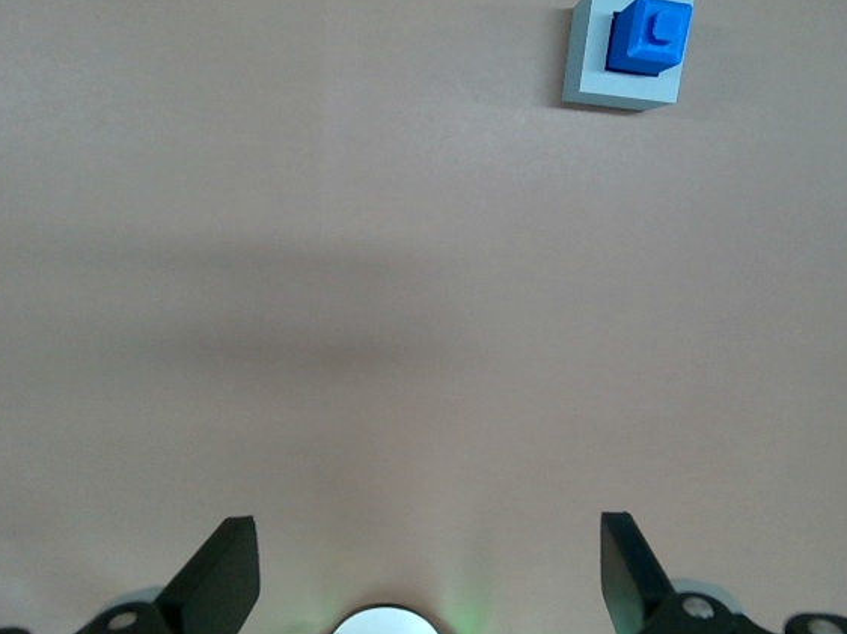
### Exercise: find the lateral displacement from the fingertips to the blue block at column 650, row 32.
a. 15 cm right
b. 15 cm left
a

### Robot self-check: advance 63 cm in gripper direction; still short of the blue block at column 650, row 32?
a. Yes
b. No
b

### Looking at this wrist-camera photo, should the end effector go up or down to be pointed right at the blue block at column 650, row 32?
a. down
b. up
b

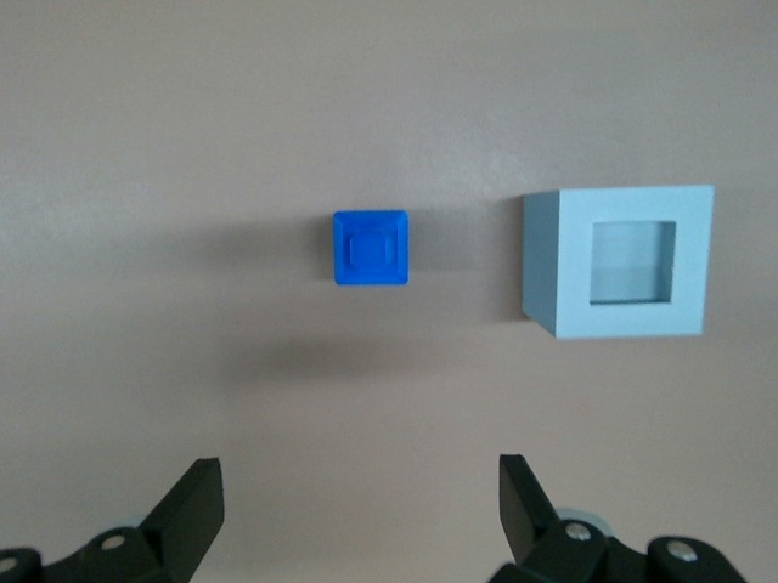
### Exercise: find the lateral displacement from the fingertips to the blue block at column 614, row 255.
a. 14 cm left
b. 14 cm right
b

### Robot self-check: advance 28 cm in gripper direction; still short of the blue block at column 614, row 255?
a. No
b. Yes
a

### Looking at this wrist-camera photo, should the end effector go up or down to be pointed right at the blue block at column 614, row 255?
a. up
b. down
a

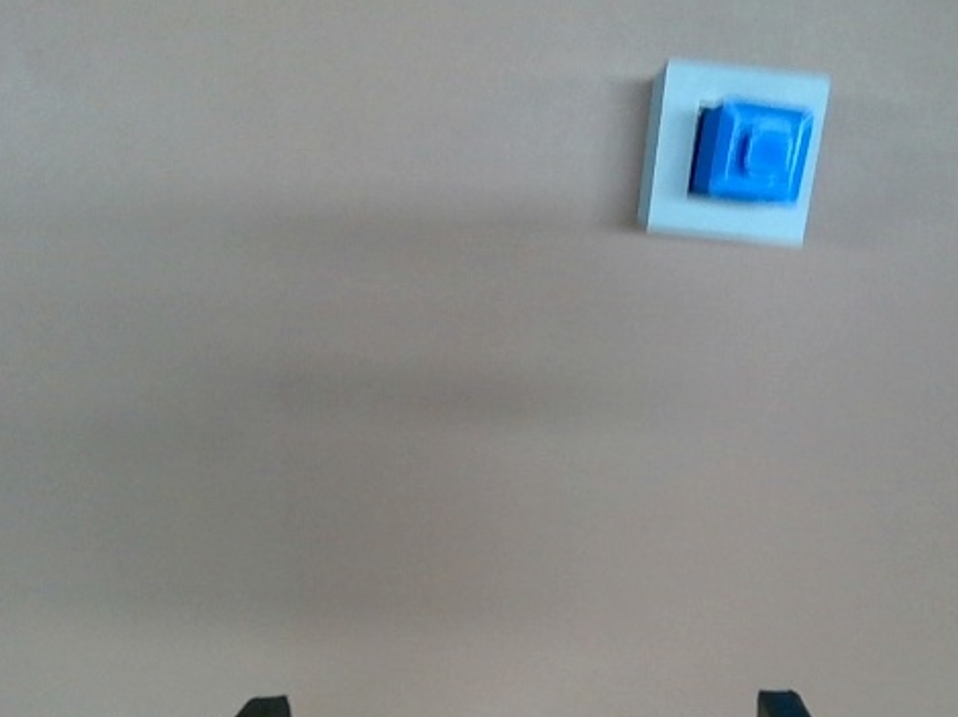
### Exercise: find the lateral displacement from the fingertips to the blue block at column 732, row 141.
a. 8 cm left
b. 8 cm right
b

### Robot self-check: advance 50 cm in gripper direction; still short of the blue block at column 732, row 141?
a. No
b. Yes
a

### Looking at this wrist-camera photo, should the end effector go up or down to be pointed right at the blue block at column 732, row 141?
a. down
b. up
b

